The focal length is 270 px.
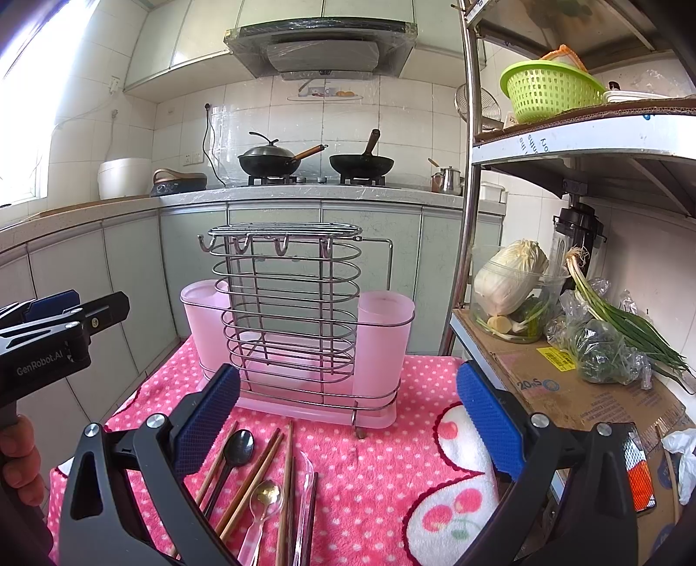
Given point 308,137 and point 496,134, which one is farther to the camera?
point 308,137

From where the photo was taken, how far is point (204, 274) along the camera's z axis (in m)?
1.094

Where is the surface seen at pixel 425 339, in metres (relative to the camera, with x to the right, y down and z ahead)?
(0.358, 0.243, 1.209)

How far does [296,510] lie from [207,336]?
8.88 inches

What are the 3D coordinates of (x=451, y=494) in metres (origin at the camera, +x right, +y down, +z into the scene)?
(0.107, 0.217, 0.203)

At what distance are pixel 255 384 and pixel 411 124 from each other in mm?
1613

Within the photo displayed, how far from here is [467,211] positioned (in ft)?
1.828

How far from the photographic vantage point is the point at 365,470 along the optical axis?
248mm

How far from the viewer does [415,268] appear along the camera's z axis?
108.8cm

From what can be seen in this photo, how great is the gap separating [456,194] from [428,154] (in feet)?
1.376

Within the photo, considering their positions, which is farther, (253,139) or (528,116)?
(253,139)

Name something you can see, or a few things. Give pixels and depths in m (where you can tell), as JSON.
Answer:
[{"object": "pink dotted cloth", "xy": [370, 462], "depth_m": 0.260}, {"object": "utensil rack", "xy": [296, 322]}, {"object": "black spoon", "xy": [237, 449], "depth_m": 0.253}]

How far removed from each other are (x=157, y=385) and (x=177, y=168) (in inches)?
67.42

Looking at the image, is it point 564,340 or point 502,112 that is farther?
point 502,112

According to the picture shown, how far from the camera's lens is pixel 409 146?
4.667 feet

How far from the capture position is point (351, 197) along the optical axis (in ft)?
3.230

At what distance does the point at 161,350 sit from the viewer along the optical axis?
1.065 meters

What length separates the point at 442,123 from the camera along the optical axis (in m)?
1.362
